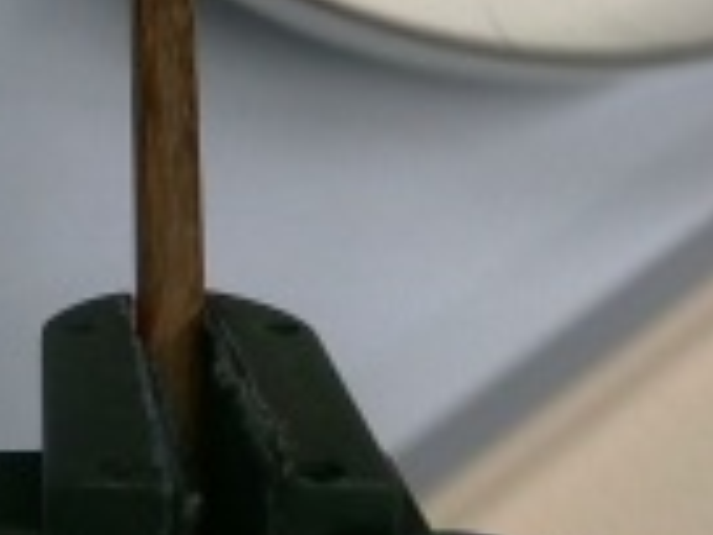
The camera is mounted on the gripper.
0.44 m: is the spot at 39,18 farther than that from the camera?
no
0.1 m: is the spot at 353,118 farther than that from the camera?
yes
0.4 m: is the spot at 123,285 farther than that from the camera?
no
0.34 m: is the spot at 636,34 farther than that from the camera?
no
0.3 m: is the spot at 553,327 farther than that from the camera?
no
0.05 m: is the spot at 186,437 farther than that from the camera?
yes
